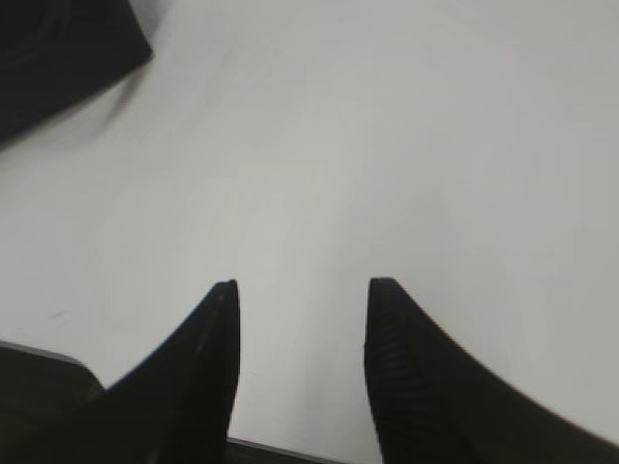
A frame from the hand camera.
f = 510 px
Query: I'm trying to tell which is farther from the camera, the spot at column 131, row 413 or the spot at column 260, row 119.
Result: spot at column 260, row 119
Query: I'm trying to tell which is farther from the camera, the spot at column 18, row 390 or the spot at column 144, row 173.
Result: spot at column 144, row 173
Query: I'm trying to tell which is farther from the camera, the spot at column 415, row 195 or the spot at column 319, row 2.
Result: spot at column 319, row 2
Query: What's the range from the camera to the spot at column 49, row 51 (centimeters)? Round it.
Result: 39
